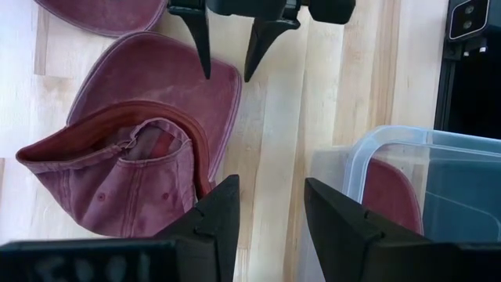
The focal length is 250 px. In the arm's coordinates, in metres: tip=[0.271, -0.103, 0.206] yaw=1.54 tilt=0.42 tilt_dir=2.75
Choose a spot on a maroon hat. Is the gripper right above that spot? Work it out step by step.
Maroon hat: at (124, 167)
Where the gripper would land: (236, 165)
Error right in the image: about -0.120 m
Error up in the image: about 0.000 m
Image right, in the arm's axes = (cos(yaw), sin(yaw)) = (cos(1.54), sin(1.54)) = (0.031, 1.000)
Image up, in the arm's axes = (-sin(yaw), cos(yaw)) = (-1.000, 0.031)
Move = error right * image right + error up * image up = -0.120 * (0.031, 1.000) + 0.000 * (-1.000, 0.031) = (-0.004, -0.120) m
New position = tip + move = (0.271, -0.103) + (-0.004, -0.120) = (0.267, -0.223) m
Distance to move = sqrt((-0.004)^2 + (-0.120)^2) = 0.120 m
Lined up (within 0.02 m)? 0.120 >= 0.02, so no
